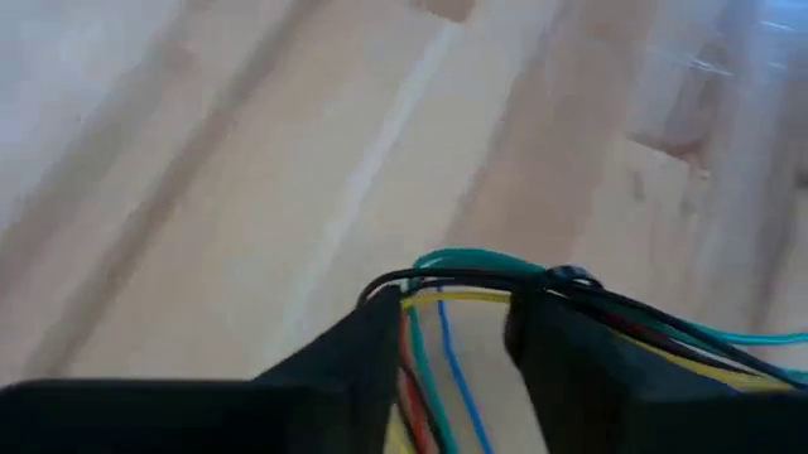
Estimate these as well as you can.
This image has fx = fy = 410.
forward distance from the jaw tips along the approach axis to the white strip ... 10 cm
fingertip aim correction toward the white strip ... 1 cm to the left, 5 cm up
